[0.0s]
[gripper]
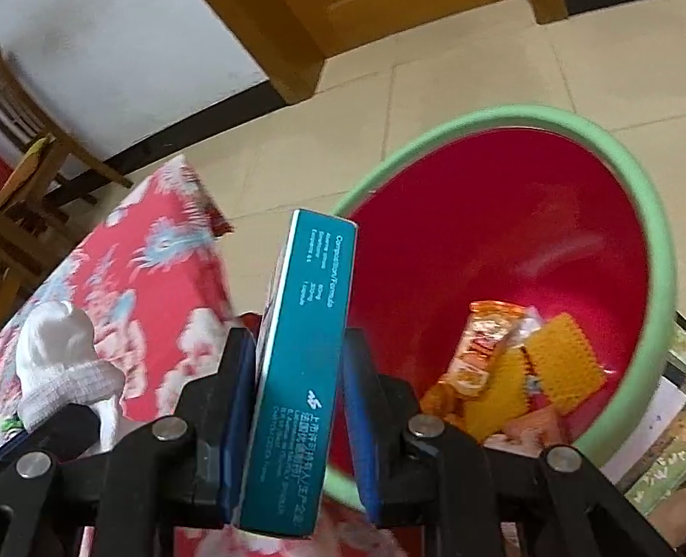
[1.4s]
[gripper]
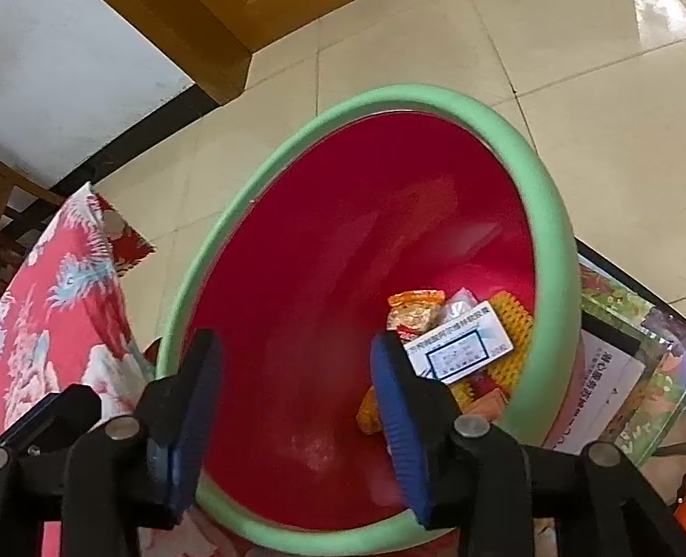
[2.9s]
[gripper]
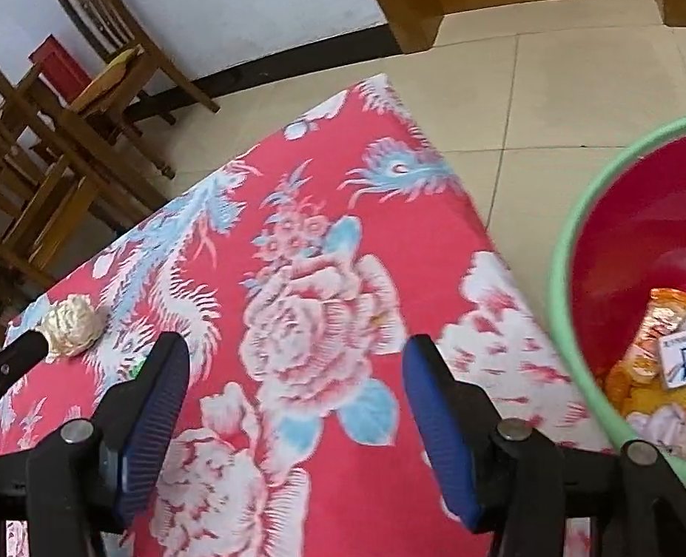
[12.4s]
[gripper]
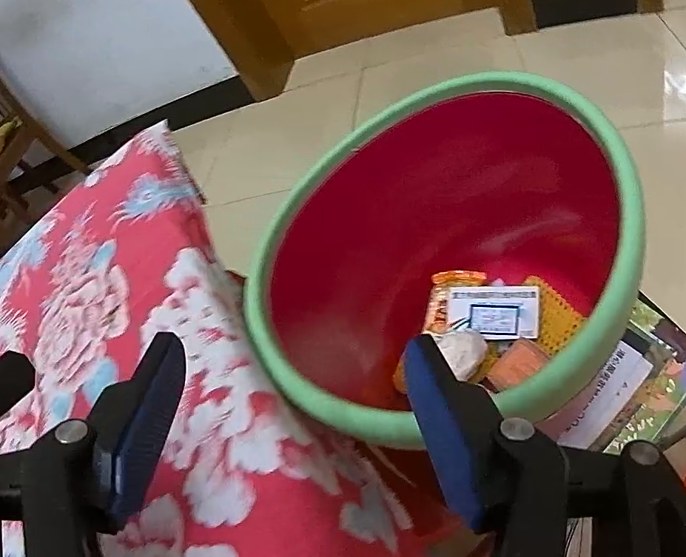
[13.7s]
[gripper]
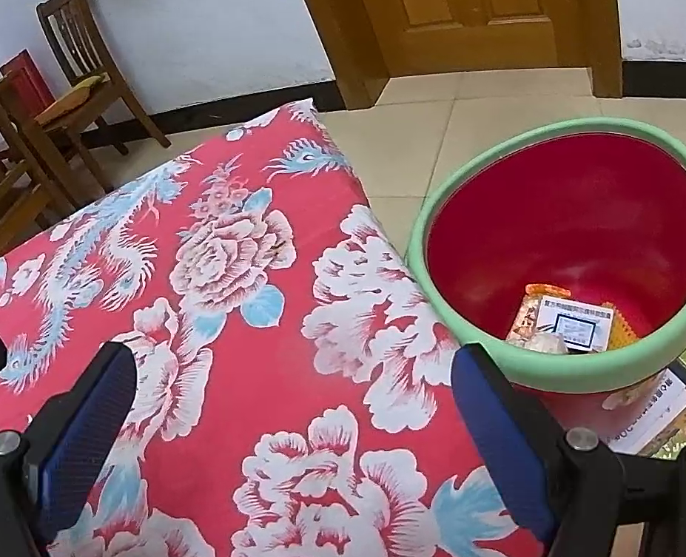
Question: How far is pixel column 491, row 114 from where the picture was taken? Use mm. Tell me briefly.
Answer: Maybe 1311 millimetres.

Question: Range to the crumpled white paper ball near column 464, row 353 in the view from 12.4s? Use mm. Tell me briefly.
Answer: Somewhere near 376 millimetres.

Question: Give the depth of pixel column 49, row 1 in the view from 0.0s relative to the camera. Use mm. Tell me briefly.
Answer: 1160 millimetres or so.

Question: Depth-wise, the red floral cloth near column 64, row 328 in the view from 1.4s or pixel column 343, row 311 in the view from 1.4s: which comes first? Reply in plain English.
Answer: The red floral cloth near column 64, row 328 in the view from 1.4s, by the look of it.

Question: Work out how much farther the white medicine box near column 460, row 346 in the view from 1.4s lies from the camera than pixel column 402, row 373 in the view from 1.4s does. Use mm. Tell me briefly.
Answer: Depth difference is 267 millimetres.

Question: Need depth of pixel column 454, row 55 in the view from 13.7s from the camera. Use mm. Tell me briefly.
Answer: Approximately 1480 millimetres.

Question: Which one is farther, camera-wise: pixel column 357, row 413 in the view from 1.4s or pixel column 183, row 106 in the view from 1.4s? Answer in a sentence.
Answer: Pixel column 183, row 106 in the view from 1.4s sits farther back.

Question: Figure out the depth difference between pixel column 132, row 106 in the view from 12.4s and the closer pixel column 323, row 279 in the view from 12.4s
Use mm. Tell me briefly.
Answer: Something like 1237 millimetres.

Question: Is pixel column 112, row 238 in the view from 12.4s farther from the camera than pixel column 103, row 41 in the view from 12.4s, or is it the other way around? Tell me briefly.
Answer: Looks like pixel column 103, row 41 in the view from 12.4s.

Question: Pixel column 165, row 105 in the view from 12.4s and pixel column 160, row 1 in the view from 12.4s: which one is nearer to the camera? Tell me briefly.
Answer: Looks like pixel column 160, row 1 in the view from 12.4s.

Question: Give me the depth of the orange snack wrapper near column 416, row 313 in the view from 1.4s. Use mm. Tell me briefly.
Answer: 407 millimetres.

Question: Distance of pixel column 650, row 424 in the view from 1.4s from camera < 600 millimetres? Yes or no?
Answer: Yes.

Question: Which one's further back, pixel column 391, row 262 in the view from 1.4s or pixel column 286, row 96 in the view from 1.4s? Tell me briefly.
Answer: Farther: pixel column 286, row 96 in the view from 1.4s

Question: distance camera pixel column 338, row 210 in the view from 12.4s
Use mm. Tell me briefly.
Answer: Depth: 357 millimetres.

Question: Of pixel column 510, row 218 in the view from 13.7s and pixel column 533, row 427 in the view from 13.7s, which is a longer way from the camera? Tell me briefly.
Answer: Pixel column 510, row 218 in the view from 13.7s, I'd say.

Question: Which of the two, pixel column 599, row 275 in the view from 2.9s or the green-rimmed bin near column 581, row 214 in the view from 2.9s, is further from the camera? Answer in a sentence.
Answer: The more distant is pixel column 599, row 275 in the view from 2.9s.

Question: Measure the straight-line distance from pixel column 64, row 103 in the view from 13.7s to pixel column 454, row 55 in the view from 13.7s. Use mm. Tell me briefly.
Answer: I get 1603 millimetres.

